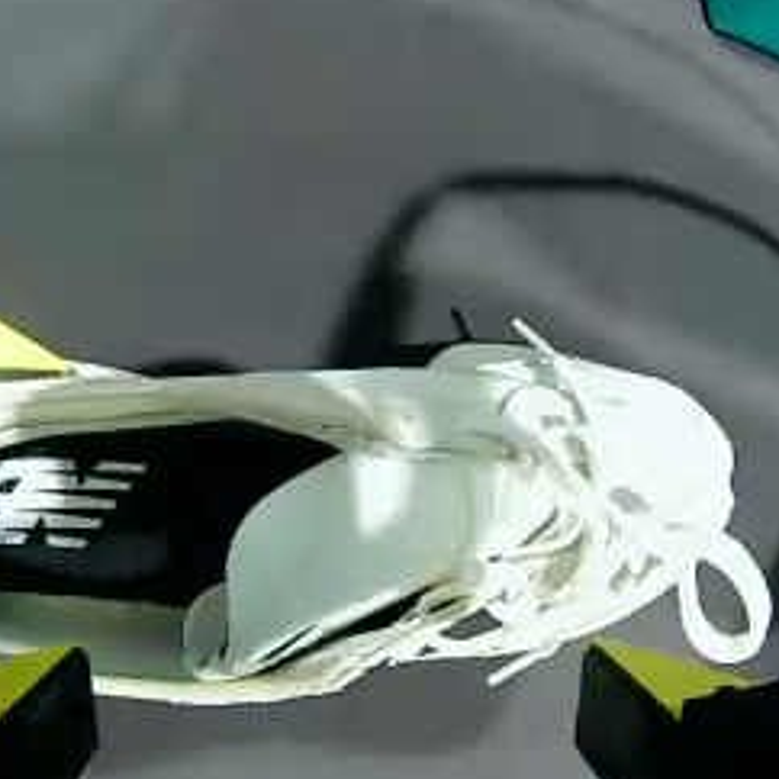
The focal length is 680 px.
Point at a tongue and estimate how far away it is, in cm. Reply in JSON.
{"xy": [355, 535], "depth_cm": 13.1}
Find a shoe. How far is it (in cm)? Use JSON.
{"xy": [268, 535], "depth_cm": 13.0}
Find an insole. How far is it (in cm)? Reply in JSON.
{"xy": [117, 513], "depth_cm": 20.0}
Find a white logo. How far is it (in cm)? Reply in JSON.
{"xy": [33, 490], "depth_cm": 18.1}
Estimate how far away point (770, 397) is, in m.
0.29
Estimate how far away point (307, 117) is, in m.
0.24
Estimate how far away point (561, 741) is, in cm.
27.3
